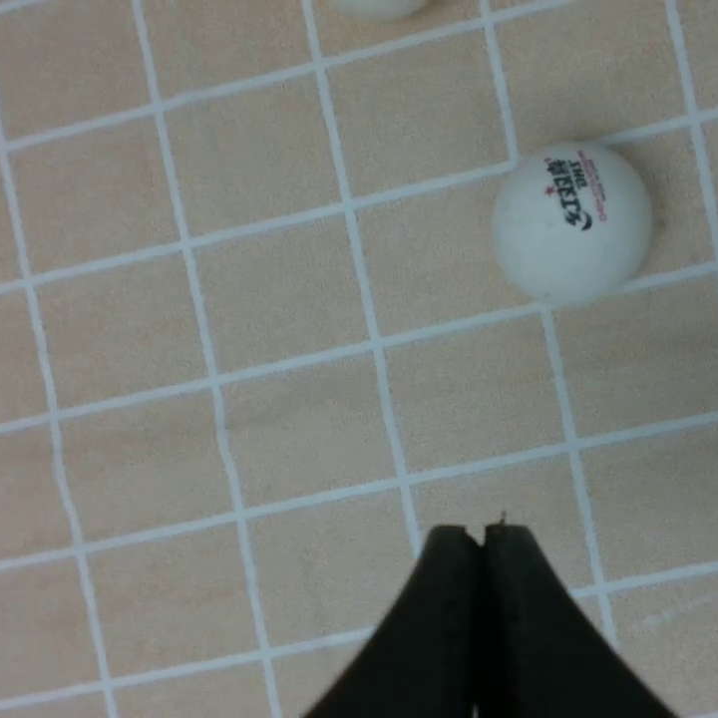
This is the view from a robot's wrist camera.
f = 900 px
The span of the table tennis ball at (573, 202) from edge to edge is 0.037 meters.
